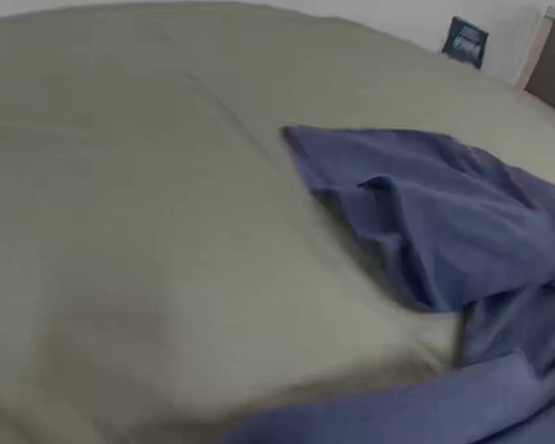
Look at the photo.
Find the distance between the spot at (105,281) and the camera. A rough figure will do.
0.14 meters
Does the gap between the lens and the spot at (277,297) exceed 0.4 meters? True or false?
false
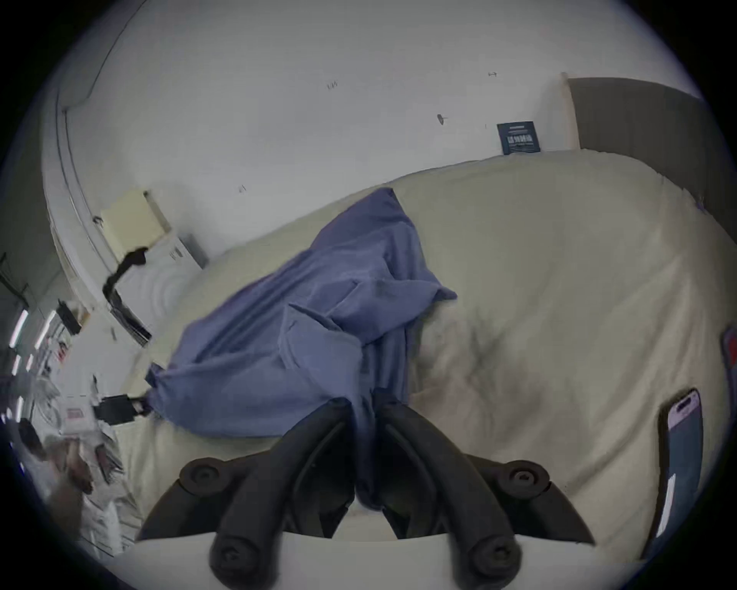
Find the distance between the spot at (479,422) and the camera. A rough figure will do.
0.13 meters
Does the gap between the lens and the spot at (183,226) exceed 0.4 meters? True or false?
true
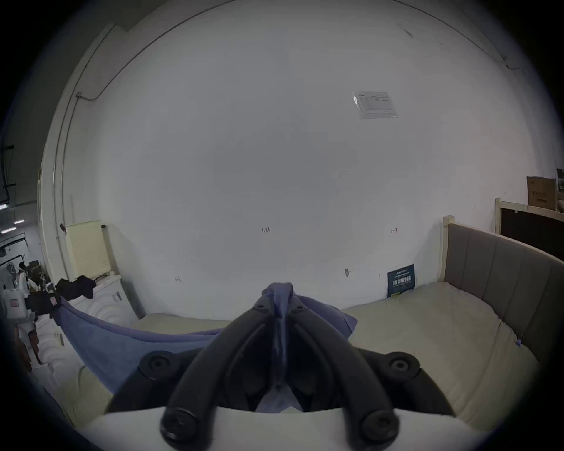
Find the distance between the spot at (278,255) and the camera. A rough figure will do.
0.77 meters
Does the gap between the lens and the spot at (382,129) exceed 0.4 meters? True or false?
true
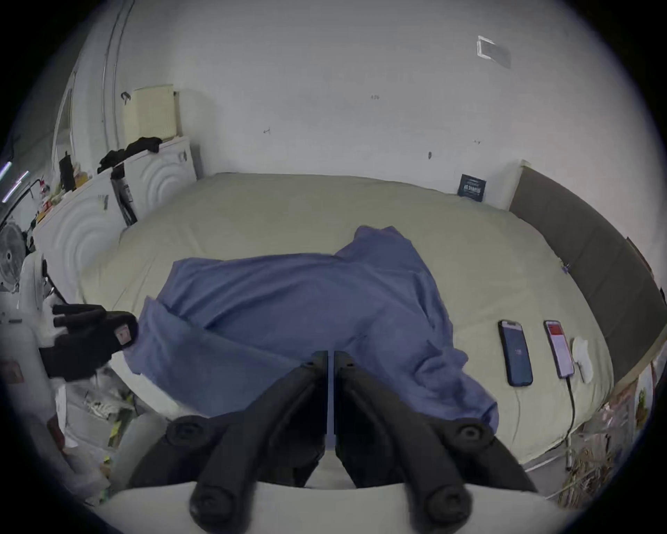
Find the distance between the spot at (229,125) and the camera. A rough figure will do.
0.98 meters
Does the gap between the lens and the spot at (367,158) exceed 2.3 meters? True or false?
false
